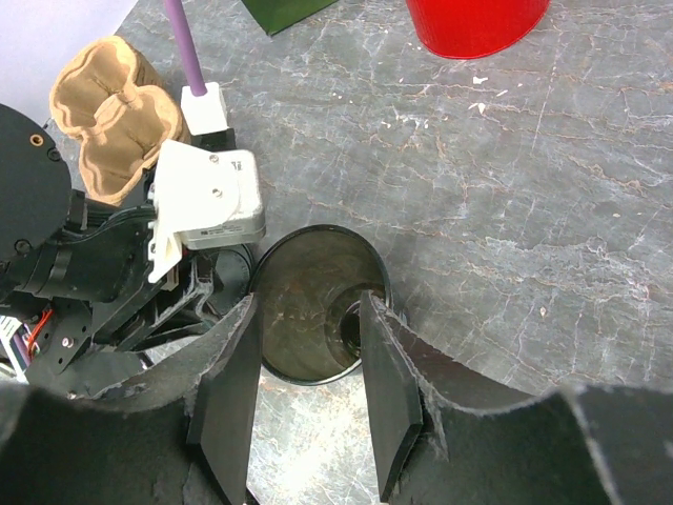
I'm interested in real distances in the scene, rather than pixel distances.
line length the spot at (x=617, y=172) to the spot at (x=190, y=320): 0.289 m.
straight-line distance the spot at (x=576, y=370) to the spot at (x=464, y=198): 0.133 m.
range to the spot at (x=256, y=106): 0.445 m.
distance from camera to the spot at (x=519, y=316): 0.292 m.
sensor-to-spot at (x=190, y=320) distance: 0.292 m.
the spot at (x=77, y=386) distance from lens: 0.421 m.
